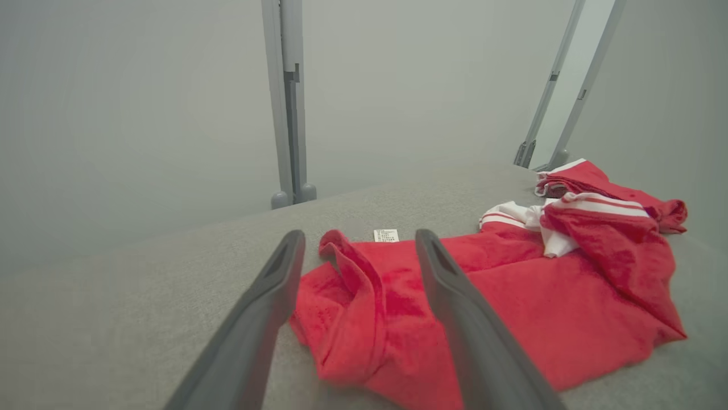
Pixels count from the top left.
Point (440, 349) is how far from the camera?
5.9 in

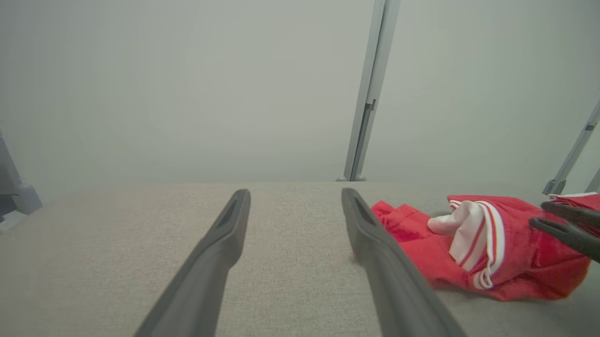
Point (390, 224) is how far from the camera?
11.4 in

